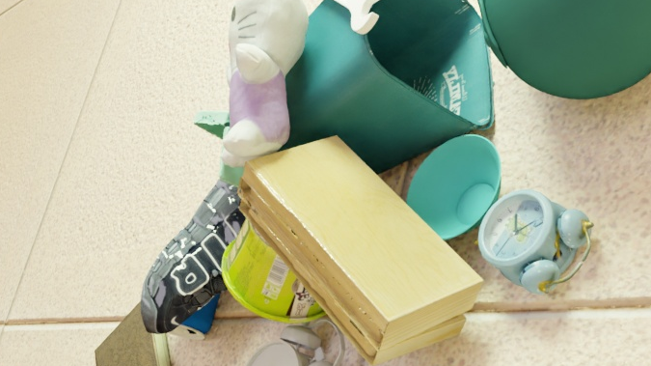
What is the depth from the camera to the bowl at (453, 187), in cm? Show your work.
Edges: (422, 219), (495, 147)
Actual size across the line of sight: about 10.8 cm
Size in the image = sqrt((495 - 422)^2 + (219 - 147)^2) = 103 px
Focal length: about 880 px
Depth = focal length * actual size / size in the image = 880 * 10.8 / 103 = 92.3 cm
